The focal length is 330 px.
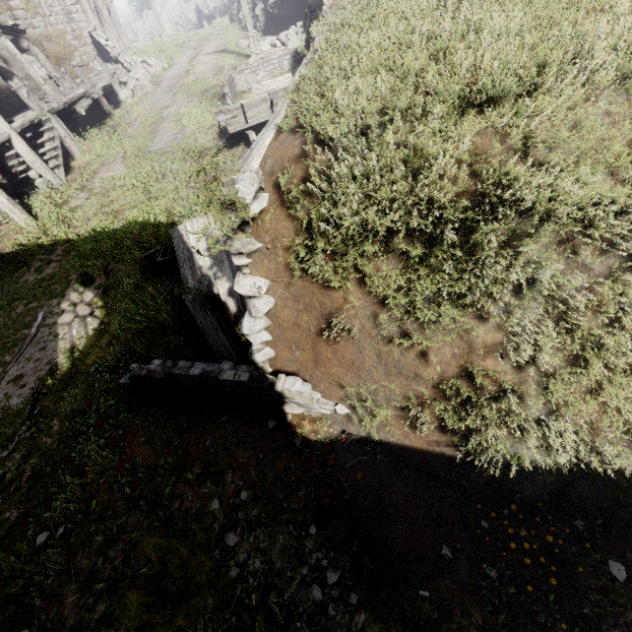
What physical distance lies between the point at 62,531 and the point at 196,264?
15.1 feet

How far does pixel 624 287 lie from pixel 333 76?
337 cm

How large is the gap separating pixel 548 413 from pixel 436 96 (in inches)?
120

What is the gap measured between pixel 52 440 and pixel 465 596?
6.09 meters

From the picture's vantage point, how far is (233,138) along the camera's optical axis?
37.8 ft

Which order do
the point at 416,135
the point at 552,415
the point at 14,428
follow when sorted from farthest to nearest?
the point at 14,428 → the point at 552,415 → the point at 416,135

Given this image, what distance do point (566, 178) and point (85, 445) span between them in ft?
22.0

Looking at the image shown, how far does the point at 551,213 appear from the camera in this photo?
2.60 metres

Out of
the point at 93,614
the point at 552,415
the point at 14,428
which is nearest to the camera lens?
the point at 552,415

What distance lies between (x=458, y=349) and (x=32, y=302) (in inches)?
360

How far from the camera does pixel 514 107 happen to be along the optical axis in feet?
8.69

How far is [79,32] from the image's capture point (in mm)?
21997

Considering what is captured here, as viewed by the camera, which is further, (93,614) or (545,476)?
(93,614)

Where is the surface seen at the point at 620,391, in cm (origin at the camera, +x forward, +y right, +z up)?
(283, 263, -65)

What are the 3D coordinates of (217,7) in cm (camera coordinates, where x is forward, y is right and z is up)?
(4204, -1280, 4029)

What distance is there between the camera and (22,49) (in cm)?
1549

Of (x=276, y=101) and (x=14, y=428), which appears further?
(x=276, y=101)

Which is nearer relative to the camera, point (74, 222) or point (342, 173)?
point (342, 173)

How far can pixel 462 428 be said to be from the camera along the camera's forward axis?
3.34 meters

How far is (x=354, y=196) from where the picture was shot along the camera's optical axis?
2895mm

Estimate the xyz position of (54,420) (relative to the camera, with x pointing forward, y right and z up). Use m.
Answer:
(5.45, -4.38, -1.74)

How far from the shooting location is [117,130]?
48.5 feet

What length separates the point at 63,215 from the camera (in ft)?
33.3
